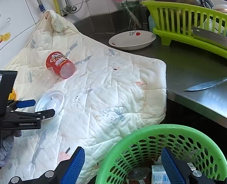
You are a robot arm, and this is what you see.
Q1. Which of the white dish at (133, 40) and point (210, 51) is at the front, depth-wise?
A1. Point (210, 51).

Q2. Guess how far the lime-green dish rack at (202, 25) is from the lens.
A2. 11.2 inches.

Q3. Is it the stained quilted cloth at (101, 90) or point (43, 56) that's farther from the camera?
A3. Point (43, 56).

